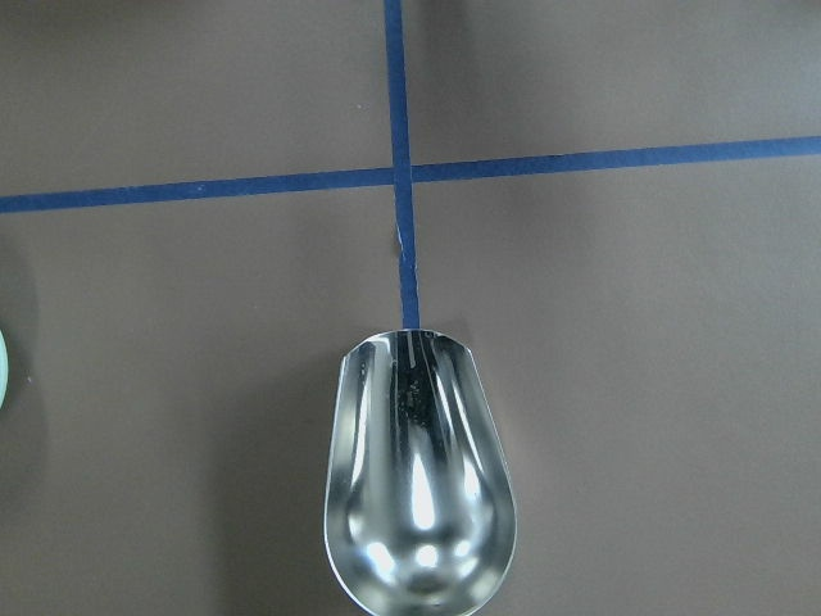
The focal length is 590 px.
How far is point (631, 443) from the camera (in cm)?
33.6
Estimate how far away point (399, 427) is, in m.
0.319
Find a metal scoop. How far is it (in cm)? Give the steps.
Position in the image: (420, 510)
Opposite edges: (329, 472), (507, 472)
Apparent size = 507 - 329 = 178 px
True size ≈ 9.5 cm
Depth = focal length · true size / apparent size = 590 · 9.5 / 178 = 31.5 cm
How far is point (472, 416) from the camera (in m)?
0.325
